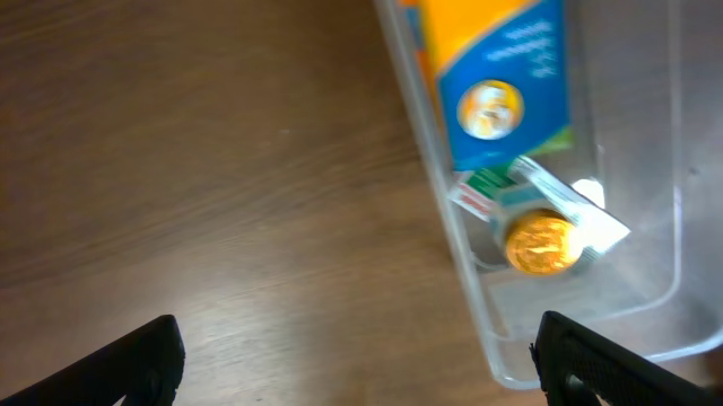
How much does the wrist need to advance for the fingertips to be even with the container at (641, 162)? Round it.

Approximately 19 cm.

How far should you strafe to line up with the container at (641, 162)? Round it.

About 21 cm to the right.

